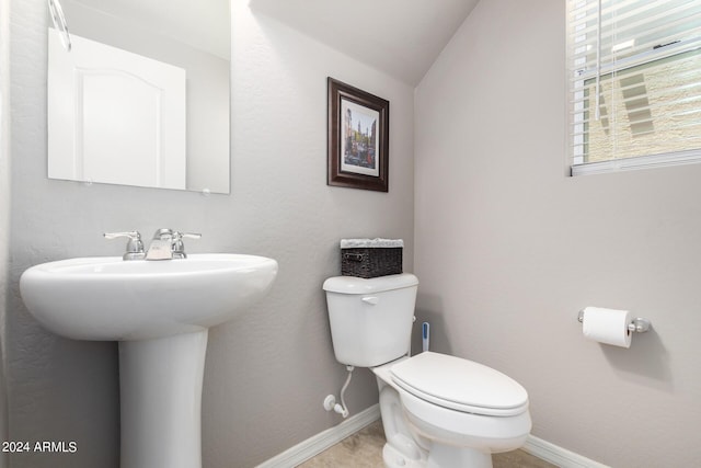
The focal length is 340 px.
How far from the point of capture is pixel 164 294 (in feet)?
2.19

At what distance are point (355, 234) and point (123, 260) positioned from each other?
3.27 ft

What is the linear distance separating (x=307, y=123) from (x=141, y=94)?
2.07 ft

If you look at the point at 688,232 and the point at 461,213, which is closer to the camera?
the point at 688,232

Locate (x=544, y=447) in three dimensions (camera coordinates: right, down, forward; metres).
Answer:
(0.85, 0.93, 1.47)

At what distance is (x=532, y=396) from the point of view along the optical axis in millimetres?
1523

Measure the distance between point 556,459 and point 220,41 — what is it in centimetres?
215

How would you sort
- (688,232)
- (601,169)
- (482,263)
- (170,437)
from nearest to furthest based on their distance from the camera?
(170,437) → (688,232) → (601,169) → (482,263)

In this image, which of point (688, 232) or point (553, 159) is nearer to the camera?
point (688, 232)

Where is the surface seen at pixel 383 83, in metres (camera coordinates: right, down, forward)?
(0.18, -0.81, 1.81)

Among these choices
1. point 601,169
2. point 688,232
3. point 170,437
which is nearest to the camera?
point 170,437

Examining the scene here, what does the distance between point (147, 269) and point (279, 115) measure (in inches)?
31.5

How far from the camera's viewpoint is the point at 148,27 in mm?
1086

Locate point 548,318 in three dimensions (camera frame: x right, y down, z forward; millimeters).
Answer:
(864, 369, 1471)

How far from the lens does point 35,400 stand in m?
0.90

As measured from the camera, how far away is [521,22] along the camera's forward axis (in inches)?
61.1

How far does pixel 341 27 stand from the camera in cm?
152

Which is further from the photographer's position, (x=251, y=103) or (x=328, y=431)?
(x=328, y=431)

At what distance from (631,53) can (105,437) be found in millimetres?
2279

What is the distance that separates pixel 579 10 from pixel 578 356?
4.72 feet

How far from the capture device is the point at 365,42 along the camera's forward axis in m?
1.62

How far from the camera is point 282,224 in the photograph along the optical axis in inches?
55.4

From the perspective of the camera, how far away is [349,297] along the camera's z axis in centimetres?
143
